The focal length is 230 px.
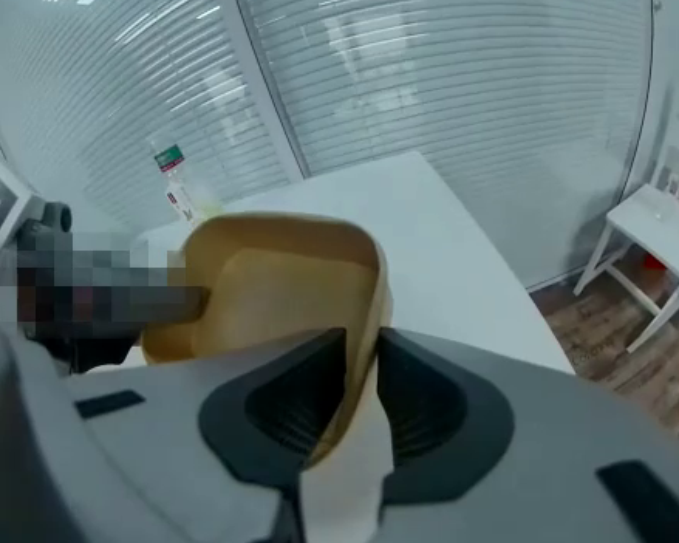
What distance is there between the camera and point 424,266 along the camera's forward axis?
237 mm

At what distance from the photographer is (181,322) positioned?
159mm

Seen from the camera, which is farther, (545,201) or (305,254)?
(545,201)

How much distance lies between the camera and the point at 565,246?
653mm

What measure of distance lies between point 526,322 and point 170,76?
2.253 ft

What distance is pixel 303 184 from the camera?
440 millimetres

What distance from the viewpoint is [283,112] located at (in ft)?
1.247

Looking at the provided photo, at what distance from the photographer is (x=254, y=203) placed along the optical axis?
0.454 meters

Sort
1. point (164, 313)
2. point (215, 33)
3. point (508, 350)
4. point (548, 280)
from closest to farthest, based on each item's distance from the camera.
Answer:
point (164, 313), point (508, 350), point (215, 33), point (548, 280)

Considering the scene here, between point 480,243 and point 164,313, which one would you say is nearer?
point 164,313

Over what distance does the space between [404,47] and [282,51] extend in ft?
0.746

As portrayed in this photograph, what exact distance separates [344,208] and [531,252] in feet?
2.465

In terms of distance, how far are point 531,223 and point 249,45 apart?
2.809 ft

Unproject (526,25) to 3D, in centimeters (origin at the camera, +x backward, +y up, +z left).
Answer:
(-20.3, 46.1, -35.9)

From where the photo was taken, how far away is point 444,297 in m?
0.209

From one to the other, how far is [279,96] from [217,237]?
0.350 m

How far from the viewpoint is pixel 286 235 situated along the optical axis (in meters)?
0.171

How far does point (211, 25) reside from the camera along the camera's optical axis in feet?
0.841

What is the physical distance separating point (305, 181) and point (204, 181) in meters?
0.268

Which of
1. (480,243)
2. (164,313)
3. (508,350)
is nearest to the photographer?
(164,313)

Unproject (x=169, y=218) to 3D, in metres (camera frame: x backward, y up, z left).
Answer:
(-0.555, 0.120, 0.460)

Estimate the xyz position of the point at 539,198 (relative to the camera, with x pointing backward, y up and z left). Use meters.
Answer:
(-0.507, 0.185, -0.575)

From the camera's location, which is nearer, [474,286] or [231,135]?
[474,286]
